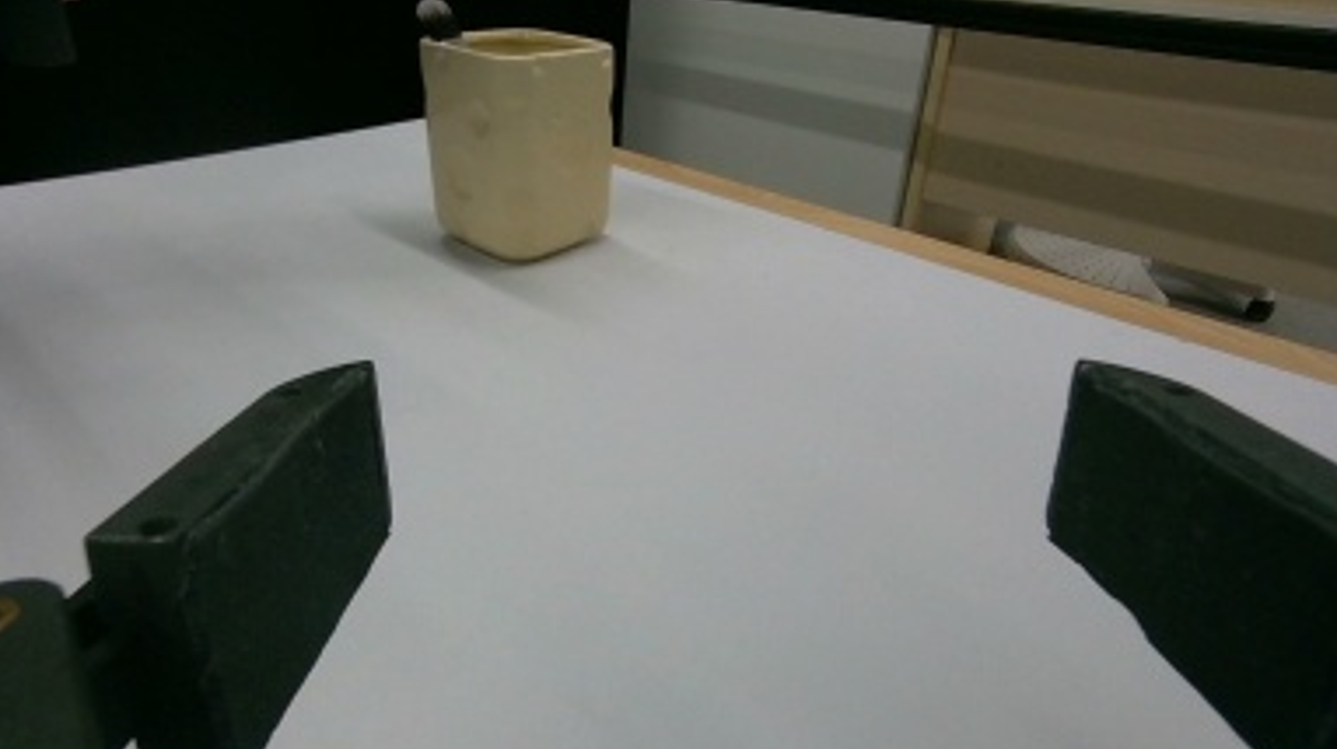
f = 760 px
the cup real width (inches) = 4
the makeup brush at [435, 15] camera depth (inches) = 16
